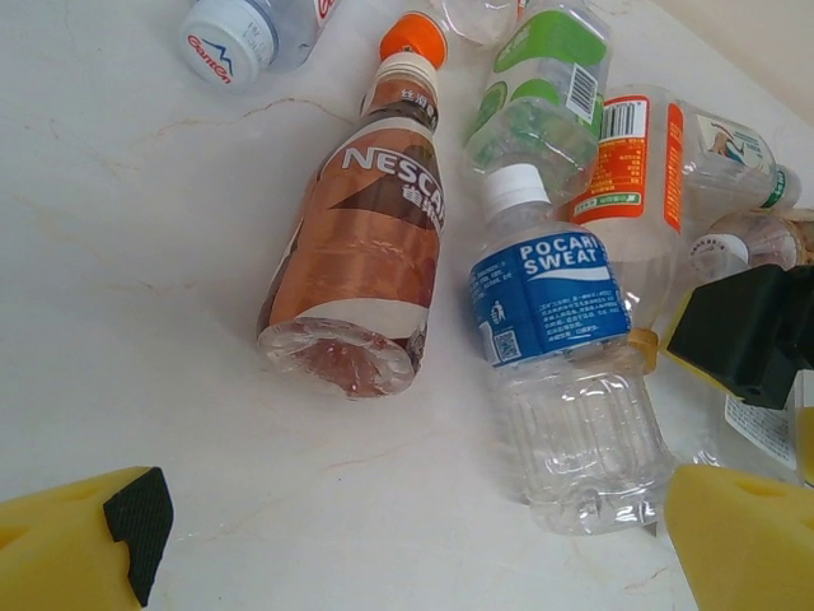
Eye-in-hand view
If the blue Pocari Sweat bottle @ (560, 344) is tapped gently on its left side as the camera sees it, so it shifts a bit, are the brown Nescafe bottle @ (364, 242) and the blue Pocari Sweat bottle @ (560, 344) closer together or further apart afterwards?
further apart
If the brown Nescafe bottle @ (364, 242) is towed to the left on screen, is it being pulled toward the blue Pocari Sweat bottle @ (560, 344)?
no
